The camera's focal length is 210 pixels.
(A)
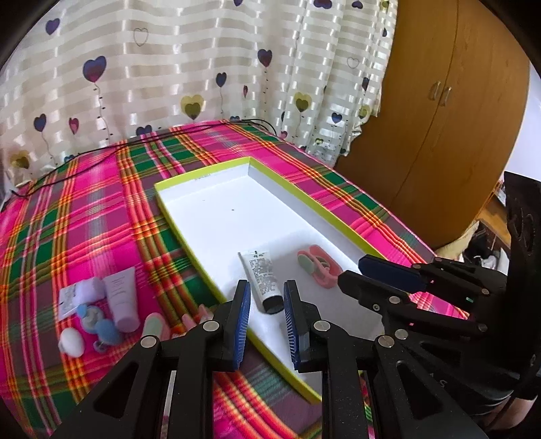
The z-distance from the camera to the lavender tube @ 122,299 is 0.136 m.
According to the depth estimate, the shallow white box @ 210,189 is 0.279 m from the camera.
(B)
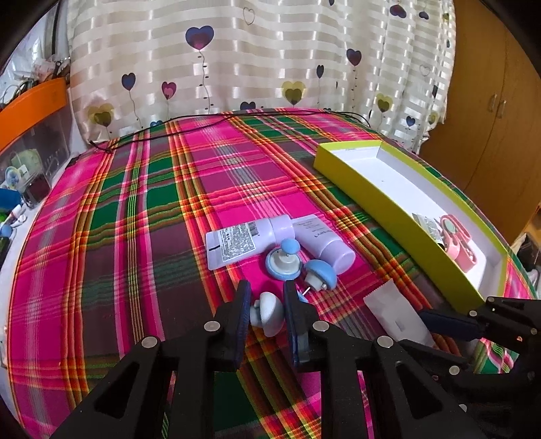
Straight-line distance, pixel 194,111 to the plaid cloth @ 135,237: 0.414 m.
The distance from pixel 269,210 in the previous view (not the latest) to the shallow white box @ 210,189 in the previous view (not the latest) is 0.089 m.
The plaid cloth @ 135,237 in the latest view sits 0.167 m from the camera.
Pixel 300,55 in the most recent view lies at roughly 0.411 m from the camera.
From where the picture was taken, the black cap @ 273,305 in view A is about 0.165 m away.
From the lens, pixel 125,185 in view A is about 0.267 m away.
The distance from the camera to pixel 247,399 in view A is 0.120 m.
